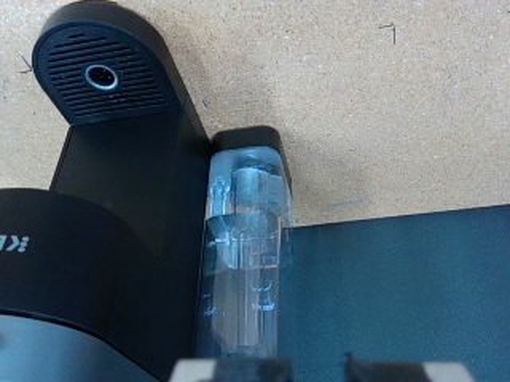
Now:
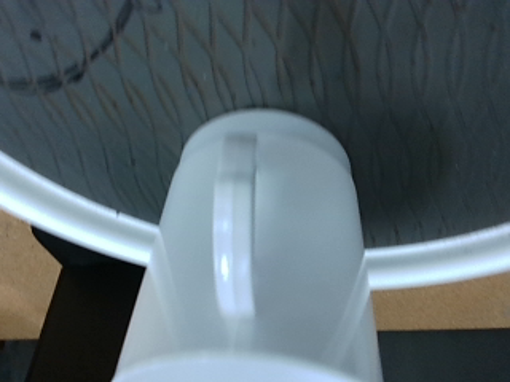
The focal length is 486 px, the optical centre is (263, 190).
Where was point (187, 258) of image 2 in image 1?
out of view
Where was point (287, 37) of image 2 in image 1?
out of view
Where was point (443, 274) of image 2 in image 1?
out of view
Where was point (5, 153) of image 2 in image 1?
out of view
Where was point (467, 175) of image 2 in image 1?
out of view
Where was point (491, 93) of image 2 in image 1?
out of view
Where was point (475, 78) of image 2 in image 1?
out of view
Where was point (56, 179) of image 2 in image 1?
out of view
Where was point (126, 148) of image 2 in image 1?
out of view
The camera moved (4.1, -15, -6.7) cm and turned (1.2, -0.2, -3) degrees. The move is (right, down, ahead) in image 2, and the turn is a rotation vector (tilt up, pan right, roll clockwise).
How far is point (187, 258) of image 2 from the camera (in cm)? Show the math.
Match in image 1: out of view, so can't triangulate
Estimated depth ≈ 12.4 cm
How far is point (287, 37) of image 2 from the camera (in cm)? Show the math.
Match in image 1: out of view, so can't triangulate
Estimated depth ≈ 13.9 cm
